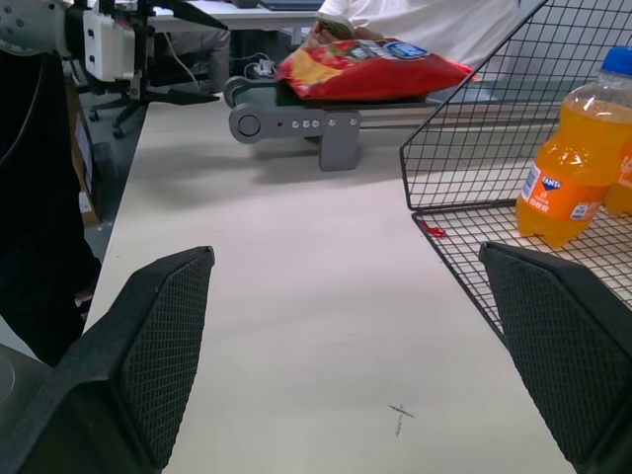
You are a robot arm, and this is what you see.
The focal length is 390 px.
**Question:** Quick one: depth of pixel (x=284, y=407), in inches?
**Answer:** 8.7 inches

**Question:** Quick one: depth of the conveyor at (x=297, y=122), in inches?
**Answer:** 16.1 inches

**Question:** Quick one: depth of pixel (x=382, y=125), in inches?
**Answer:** 17.7 inches

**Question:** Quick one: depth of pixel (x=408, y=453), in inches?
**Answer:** 8.1 inches

